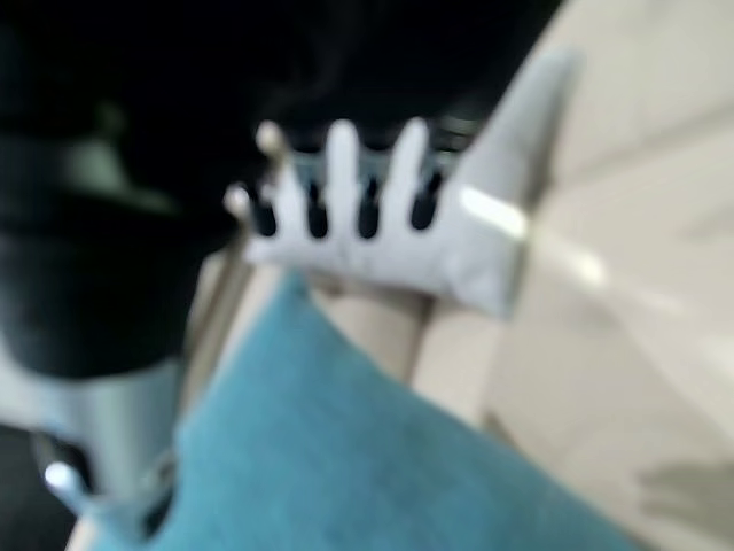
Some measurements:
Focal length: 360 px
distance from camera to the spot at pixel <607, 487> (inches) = 8.6
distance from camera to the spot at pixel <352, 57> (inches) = 2.4
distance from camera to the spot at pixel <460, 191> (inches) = 16.1
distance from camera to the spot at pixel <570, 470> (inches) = 9.6
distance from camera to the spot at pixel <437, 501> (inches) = 5.5
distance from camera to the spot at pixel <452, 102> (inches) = 2.7
